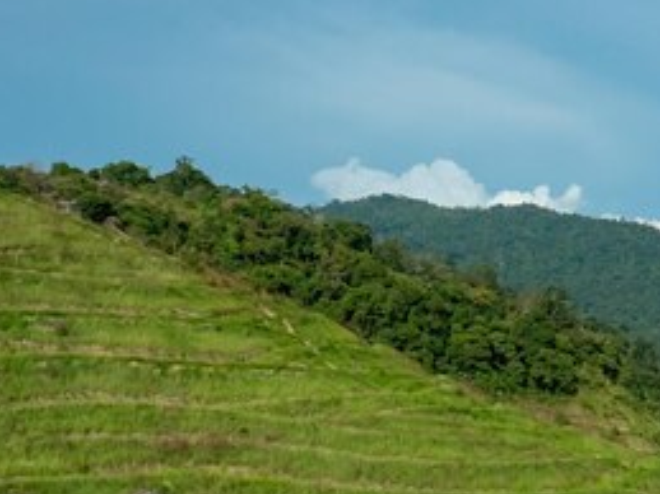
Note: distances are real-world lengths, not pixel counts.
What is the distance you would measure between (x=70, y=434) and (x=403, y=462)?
14.4 m

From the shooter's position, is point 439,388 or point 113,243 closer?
point 439,388

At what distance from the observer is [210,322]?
182 feet

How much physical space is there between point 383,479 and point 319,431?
501 centimetres

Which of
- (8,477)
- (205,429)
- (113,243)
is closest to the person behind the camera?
(8,477)

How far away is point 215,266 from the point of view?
76247 mm

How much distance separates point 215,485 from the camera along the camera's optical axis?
3693cm

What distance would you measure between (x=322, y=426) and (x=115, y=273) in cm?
2290

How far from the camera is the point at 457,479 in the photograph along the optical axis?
40621mm

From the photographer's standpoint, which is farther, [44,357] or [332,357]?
[332,357]

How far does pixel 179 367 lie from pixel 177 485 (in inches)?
468

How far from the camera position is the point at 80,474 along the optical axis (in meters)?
36.1

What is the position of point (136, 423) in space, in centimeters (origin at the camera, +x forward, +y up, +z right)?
(4115, -800, -849)

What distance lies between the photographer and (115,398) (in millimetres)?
43976

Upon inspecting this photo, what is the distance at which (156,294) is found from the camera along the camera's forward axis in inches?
2304

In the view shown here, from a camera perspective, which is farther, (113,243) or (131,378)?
(113,243)

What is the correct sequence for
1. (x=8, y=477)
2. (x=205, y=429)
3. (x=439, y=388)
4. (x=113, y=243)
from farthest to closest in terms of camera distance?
(x=113, y=243)
(x=439, y=388)
(x=205, y=429)
(x=8, y=477)

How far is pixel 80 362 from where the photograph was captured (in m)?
46.3

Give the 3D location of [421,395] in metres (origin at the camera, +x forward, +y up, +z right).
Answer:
(50.78, -8.56, 5.26)

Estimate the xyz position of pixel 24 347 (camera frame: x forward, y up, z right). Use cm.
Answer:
(4764, -525, -1513)

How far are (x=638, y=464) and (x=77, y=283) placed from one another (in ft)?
114

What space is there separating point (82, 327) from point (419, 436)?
1946 cm

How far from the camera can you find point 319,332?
201 feet
